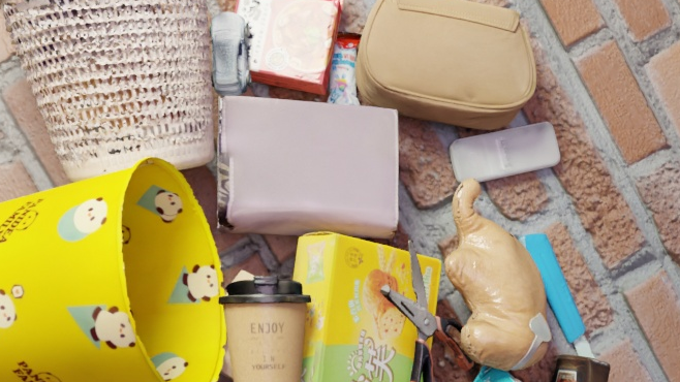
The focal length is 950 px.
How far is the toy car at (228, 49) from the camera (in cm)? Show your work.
Opposite edges: (230, 11), (230, 95)
Physical size parallel to the image plane ≈ 9.1 cm
Size in pixels = 95 − 11 = 84 px
Depth = focal length × physical size ÷ size in pixels = 950 × 9.1 ÷ 84 = 102.9 cm
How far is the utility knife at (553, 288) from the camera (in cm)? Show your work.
Opposite edges: (533, 233), (585, 357)
Physical size parallel to the image plane ≈ 16.4 cm
Size in pixels = √((585 − 533)² + (357 − 233)²) = 134 px
Depth = focal length × physical size ÷ size in pixels = 950 × 16.4 ÷ 134 = 116.3 cm
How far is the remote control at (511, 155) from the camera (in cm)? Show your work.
Opposite edges: (451, 164), (557, 142)
Physical size parallel to the image plane ≈ 13.1 cm
Size in pixels = √((557 − 451)² + (164 − 142)²) = 108 px
Depth = focal length × physical size ÷ size in pixels = 950 × 13.1 ÷ 108 = 115.2 cm
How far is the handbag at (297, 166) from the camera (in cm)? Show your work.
Opposite edges: (216, 166), (398, 166)
Physical size parallel to the image plane ≈ 20.1 cm
Size in pixels = 398 − 216 = 182 px
Depth = focal length × physical size ÷ size in pixels = 950 × 20.1 ÷ 182 = 104.9 cm
